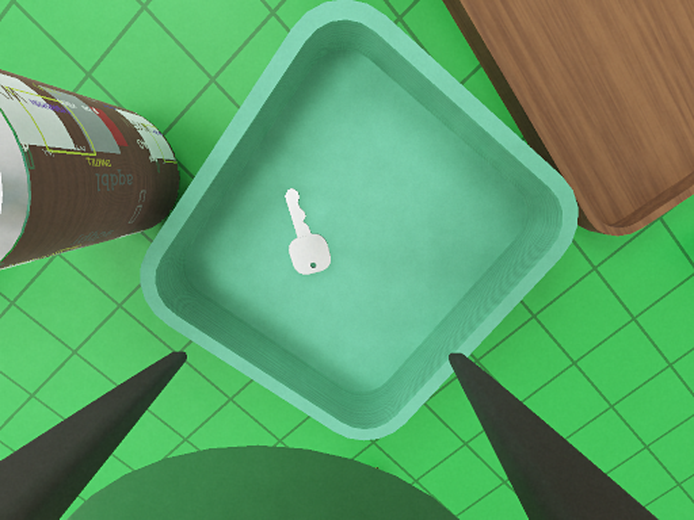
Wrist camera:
- the depth at the spot at pixel (456, 497)? I need it in centimeters. Answer in JSON.
- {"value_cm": 27.0}
- What is the distance between the camera and the can at (76, 171)? I need it in centimeters. Answer in JSON.
- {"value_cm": 12.4}
- How far away does the spot at pixel (122, 137) sit from the point where this was shot? I need it in centimeters. Answer in JSON.
- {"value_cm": 15.5}
